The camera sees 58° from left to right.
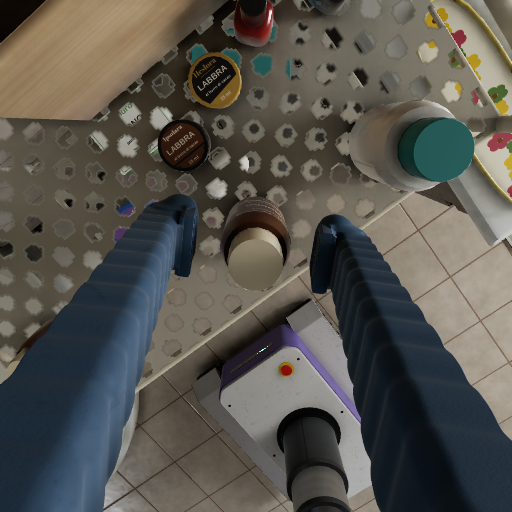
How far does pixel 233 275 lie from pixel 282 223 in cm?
6.0

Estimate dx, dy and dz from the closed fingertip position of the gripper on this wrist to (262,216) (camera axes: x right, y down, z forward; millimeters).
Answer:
(5, -16, -14)

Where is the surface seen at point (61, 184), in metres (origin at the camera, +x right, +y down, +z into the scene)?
(-0.153, -0.056, 0.362)

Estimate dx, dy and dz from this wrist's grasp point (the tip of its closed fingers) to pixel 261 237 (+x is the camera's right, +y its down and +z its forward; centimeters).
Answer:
(0.4, -0.1, -4.3)

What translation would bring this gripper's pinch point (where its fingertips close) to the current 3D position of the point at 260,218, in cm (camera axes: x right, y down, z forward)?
(0.4, -1.4, -1.7)

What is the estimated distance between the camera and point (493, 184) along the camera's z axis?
66.2cm

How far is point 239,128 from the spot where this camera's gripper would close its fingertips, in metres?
0.10

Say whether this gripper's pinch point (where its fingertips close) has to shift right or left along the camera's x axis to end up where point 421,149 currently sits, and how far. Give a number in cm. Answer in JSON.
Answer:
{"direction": "right", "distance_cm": 8.7}

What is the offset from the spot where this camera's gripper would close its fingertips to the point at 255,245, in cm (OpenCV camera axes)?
(0.0, 0.3, -4.5)

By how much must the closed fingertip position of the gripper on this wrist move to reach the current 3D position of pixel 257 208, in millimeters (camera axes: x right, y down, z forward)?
(2, -23, 3)

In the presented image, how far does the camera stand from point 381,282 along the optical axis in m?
0.20

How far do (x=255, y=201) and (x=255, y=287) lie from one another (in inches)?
3.53

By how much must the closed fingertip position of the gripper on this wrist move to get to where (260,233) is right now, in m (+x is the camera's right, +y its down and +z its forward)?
(0.003, -0.004, -0.034)

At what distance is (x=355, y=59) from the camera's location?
1.109ft

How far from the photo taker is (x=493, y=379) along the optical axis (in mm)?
1636

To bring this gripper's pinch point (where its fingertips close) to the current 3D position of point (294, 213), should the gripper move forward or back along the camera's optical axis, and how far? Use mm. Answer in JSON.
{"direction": "forward", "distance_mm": 66}

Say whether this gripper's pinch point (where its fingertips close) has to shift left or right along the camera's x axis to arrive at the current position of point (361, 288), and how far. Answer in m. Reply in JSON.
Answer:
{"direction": "right", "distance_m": 0.043}

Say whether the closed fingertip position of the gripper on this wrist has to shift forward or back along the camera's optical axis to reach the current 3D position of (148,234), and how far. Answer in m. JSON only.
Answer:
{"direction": "back", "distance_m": 0.085}

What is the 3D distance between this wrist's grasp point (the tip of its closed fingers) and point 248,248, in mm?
45

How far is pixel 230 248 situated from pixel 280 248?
3.0cm
